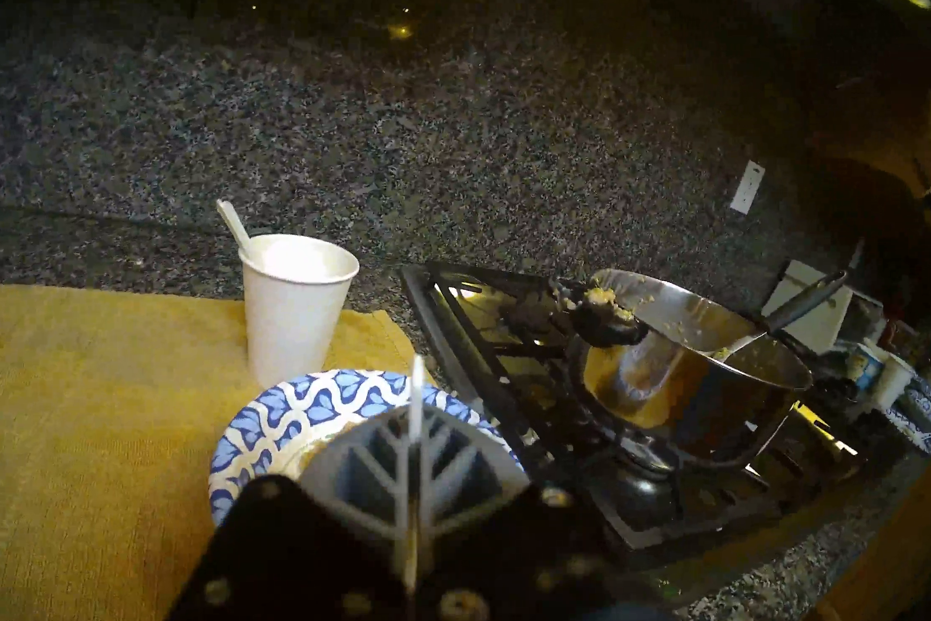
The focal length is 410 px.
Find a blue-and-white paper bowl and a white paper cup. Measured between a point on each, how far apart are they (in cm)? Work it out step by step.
Blue-and-white paper bowl: pixel (301, 412), depth ~ 26.6 cm
White paper cup: pixel (297, 285), depth ~ 26.5 cm
Difference across the image ~ 8.4 cm
Depth difference = 26.6 - 26.5 = 0.1 cm
Distance = sqrt(difference across the image**2 + depth difference**2) = sqrt(8.4**2 + 0.1**2) = 8.4 cm
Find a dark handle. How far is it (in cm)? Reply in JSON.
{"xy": [770, 320], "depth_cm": 35.3}
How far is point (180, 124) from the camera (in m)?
0.510
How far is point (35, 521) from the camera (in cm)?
16.7
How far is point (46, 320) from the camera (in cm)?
30.8
